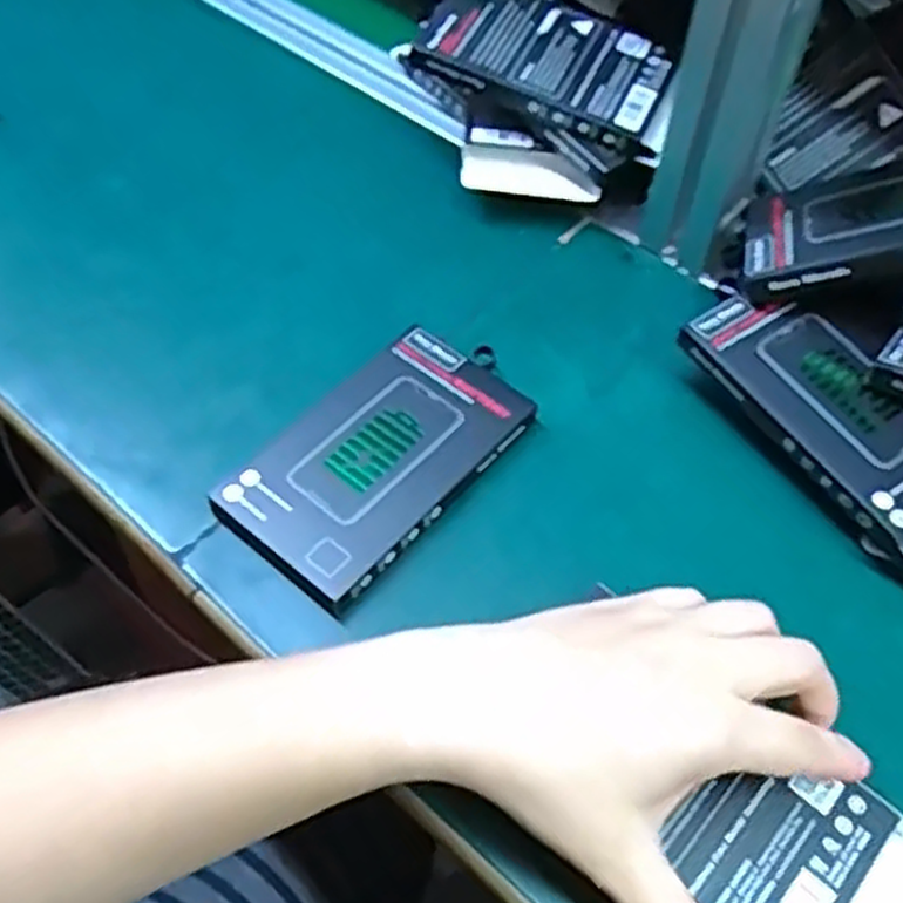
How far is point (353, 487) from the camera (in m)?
0.41
